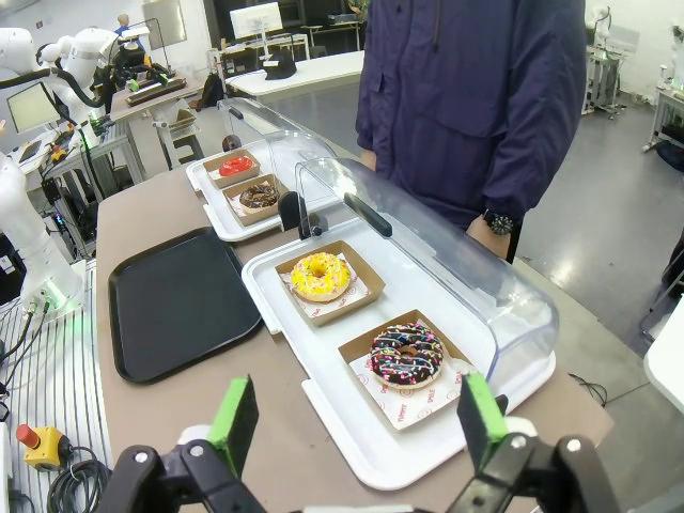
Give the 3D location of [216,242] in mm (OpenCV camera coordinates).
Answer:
(-240, -53, 755)

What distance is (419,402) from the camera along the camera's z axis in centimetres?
42.0

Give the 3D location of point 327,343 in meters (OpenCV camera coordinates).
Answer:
(-0.012, 0.103, 0.528)

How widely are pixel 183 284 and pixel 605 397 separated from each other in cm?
132.5

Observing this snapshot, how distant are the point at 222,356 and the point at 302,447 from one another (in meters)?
0.18

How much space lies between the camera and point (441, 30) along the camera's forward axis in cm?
52.8

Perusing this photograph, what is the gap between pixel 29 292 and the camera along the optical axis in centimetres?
67.1

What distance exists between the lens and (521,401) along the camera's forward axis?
40.0 centimetres

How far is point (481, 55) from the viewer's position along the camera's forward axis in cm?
50.1

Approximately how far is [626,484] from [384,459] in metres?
1.05

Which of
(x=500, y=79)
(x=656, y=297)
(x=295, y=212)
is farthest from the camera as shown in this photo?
(x=656, y=297)

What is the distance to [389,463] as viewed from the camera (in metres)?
0.38

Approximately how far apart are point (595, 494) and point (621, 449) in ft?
4.29

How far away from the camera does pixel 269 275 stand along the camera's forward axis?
63.9 cm

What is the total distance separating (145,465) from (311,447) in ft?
1.26

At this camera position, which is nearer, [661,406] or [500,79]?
[500,79]

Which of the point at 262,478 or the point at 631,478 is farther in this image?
the point at 631,478

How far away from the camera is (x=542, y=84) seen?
0.46 meters

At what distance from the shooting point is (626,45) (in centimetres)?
303.4

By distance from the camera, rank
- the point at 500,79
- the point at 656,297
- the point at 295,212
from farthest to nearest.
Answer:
1. the point at 656,297
2. the point at 295,212
3. the point at 500,79

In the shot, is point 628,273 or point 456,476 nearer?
point 456,476

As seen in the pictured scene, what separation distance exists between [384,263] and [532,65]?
0.39 metres

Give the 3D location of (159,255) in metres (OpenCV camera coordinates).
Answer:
(-0.365, -0.026, 0.752)
